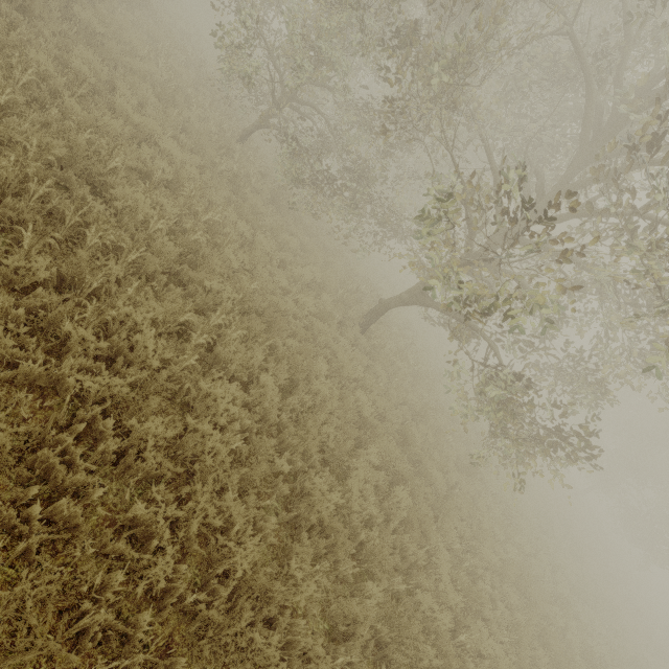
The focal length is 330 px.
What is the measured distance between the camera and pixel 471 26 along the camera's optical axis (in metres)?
9.48

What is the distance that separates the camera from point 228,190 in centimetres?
944

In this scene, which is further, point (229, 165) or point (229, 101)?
point (229, 101)

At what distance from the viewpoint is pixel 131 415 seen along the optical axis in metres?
3.82

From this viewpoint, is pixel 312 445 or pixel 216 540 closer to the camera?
pixel 216 540

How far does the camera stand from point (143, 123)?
24.5 feet

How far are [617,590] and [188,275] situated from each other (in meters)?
28.1

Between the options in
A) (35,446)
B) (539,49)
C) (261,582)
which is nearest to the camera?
(35,446)

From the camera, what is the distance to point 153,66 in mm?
9961

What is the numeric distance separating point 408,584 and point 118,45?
1528 cm

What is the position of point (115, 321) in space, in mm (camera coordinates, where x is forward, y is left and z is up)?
(4371, 2862, 171)

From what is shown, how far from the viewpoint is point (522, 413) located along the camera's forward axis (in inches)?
348

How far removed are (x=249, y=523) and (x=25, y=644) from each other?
7.72ft

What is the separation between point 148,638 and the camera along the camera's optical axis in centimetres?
304

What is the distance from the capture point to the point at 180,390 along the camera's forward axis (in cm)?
472

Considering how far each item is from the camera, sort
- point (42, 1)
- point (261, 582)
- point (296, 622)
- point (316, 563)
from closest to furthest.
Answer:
1. point (261, 582)
2. point (296, 622)
3. point (316, 563)
4. point (42, 1)

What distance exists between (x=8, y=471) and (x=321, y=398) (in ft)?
15.7

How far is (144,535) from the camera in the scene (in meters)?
3.37

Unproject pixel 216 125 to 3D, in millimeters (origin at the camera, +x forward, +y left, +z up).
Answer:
(11008, 3870, 6863)

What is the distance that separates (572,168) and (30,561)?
12.0m

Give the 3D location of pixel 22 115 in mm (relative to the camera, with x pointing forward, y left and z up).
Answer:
(5199, 4850, 3404)

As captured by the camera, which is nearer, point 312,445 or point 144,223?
point 312,445
